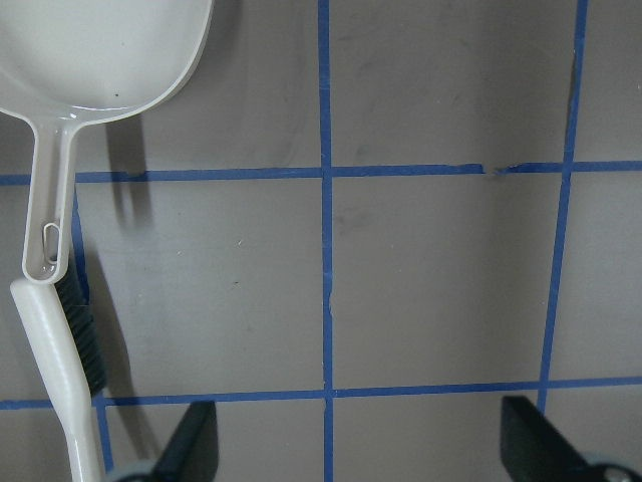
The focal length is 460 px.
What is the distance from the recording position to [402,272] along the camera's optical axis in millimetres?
474

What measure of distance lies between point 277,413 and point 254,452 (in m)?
0.056

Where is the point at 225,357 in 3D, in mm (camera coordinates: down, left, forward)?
(126, 107, 488)

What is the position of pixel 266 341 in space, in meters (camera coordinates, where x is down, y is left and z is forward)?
(0.109, 0.064, 0.486)

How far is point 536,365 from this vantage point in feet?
1.656

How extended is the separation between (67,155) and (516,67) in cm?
39.8

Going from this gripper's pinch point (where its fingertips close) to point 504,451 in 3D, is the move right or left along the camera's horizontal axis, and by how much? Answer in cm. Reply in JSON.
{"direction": "right", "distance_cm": 4.4}

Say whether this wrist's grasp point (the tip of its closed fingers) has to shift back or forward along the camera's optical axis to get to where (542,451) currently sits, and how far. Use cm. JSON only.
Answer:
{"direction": "back", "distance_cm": 4.2}

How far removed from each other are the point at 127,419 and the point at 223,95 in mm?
356

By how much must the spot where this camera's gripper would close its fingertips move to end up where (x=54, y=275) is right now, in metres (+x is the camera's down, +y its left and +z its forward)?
(-0.031, 0.223, 0.202)

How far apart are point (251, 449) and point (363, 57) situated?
16.79 inches

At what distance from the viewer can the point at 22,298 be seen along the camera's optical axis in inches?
15.98

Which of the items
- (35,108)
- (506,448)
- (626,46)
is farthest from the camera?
(626,46)

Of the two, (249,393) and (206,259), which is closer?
(206,259)

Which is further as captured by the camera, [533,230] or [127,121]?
[533,230]

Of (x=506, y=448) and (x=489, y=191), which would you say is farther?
(x=489, y=191)

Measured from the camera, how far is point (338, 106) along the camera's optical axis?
1.423 ft

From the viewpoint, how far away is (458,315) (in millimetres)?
488

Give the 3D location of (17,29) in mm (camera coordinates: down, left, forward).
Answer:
(-183, 271, 403)

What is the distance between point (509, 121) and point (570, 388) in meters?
0.303

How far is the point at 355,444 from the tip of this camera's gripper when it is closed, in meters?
0.398

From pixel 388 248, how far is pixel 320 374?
0.154 metres

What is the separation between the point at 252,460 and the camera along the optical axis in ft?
1.700

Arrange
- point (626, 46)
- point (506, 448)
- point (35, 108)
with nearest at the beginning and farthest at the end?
point (506, 448) → point (35, 108) → point (626, 46)

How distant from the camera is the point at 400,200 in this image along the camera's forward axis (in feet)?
1.498

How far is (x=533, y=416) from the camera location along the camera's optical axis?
129mm

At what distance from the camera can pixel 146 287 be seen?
467 mm
